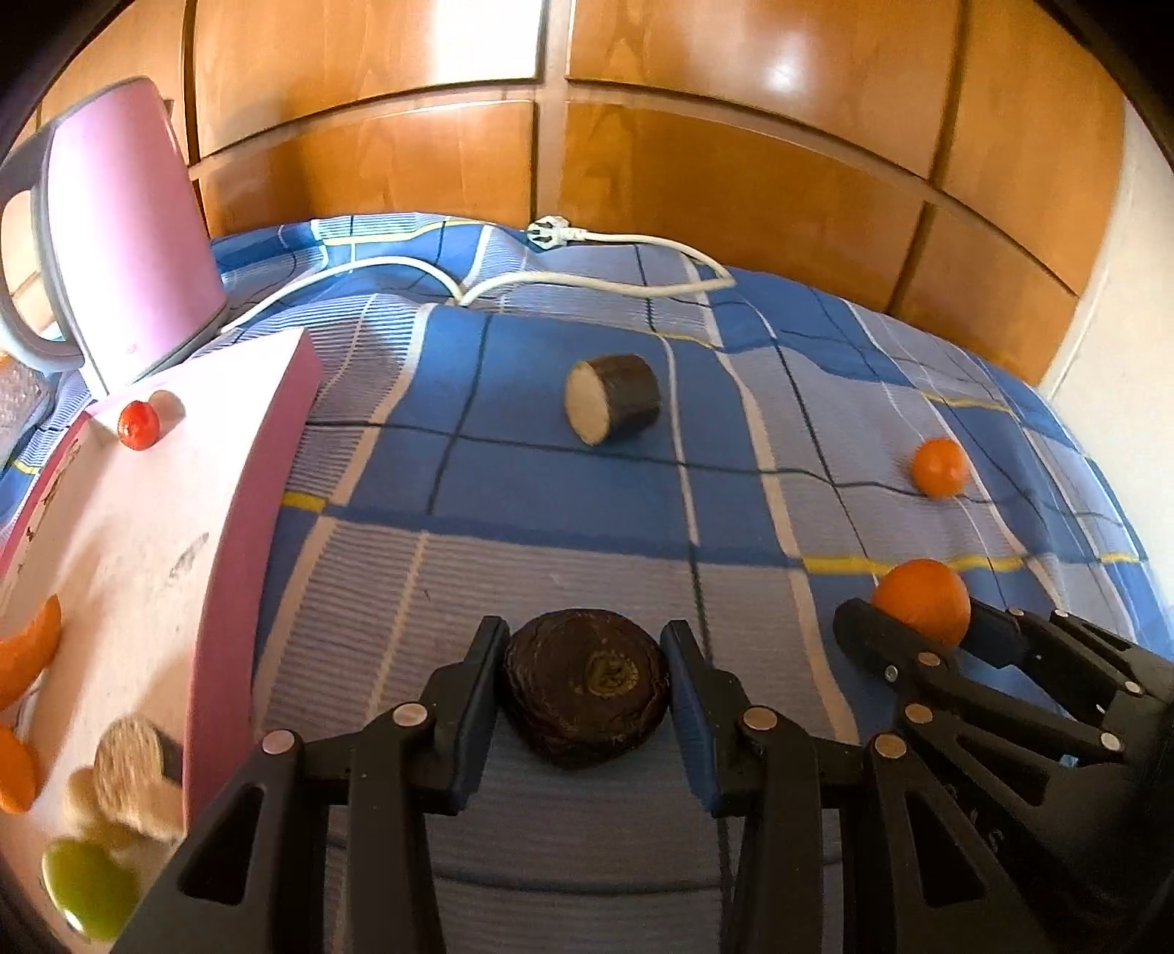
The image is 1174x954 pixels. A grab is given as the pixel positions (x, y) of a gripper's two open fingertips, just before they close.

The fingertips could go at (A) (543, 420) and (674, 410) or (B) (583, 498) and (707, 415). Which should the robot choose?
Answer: A

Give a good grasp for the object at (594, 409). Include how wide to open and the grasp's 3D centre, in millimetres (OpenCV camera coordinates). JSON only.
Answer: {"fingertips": [[539, 401], [680, 425]], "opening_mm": 61, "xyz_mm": [12, -41, 188]}

